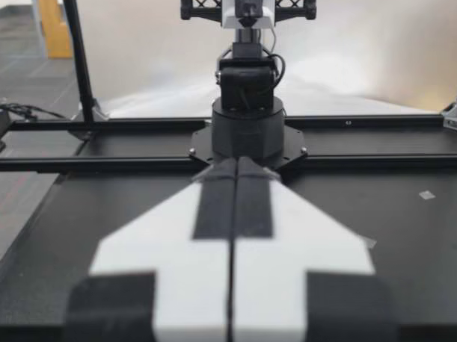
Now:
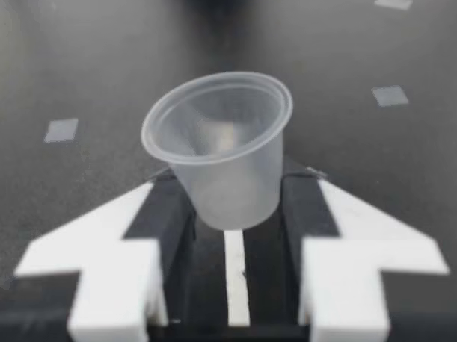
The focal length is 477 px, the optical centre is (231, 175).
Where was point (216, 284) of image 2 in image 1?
out of view
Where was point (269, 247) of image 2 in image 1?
out of view
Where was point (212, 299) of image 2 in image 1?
out of view
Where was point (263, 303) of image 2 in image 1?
out of view
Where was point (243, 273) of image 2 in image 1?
out of view
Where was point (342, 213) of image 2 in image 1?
on the gripper
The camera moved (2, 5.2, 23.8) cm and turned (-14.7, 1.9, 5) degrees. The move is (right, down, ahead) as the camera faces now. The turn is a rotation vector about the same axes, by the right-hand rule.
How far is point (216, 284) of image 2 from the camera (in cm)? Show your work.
In image 1: out of view, so can't triangulate
Depth: about 21.3 cm
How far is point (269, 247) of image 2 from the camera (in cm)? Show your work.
In image 1: out of view, so can't triangulate
Depth: about 22.5 cm
